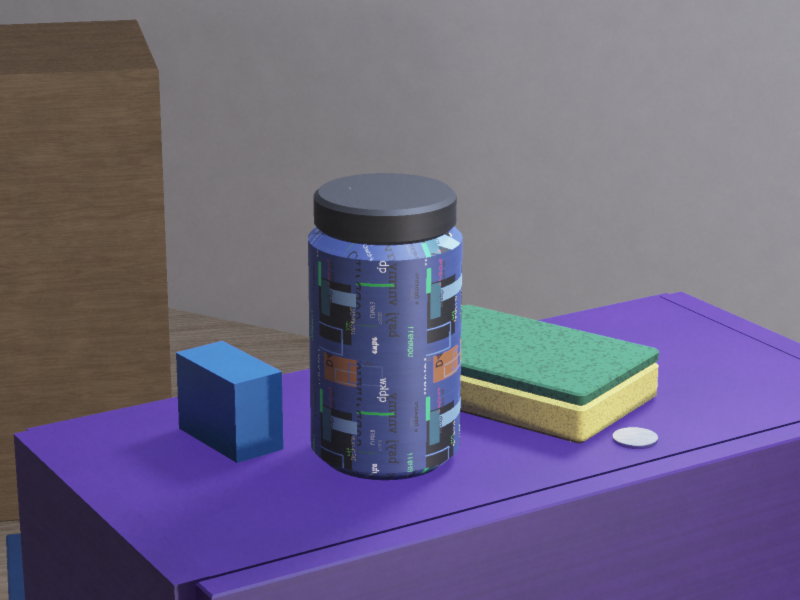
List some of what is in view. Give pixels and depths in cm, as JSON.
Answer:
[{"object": "sponge", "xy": [550, 375], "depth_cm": 86.5}, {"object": "block", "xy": [230, 401], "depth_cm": 82.7}]

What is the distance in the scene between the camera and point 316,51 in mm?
4250

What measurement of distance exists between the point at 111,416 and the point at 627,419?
235 millimetres

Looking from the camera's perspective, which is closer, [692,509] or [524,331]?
[692,509]

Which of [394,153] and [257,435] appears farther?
[394,153]

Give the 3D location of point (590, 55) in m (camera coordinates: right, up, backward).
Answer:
(0.386, 0.496, -3.925)

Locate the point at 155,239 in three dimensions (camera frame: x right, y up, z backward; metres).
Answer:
(-0.434, 0.107, -3.437)

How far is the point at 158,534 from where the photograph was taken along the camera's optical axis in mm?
767

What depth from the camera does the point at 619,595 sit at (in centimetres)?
83.0

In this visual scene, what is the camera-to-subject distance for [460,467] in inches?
32.67

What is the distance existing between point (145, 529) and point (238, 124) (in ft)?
12.08

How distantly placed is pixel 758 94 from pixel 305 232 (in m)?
1.14

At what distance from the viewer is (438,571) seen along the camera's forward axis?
77.3 cm

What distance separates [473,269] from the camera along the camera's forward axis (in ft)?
13.81

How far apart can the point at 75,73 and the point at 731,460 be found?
102.72 inches

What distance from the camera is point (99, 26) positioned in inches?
145.32

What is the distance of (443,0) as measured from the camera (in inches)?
159.69

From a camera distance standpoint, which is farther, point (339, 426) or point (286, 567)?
point (339, 426)
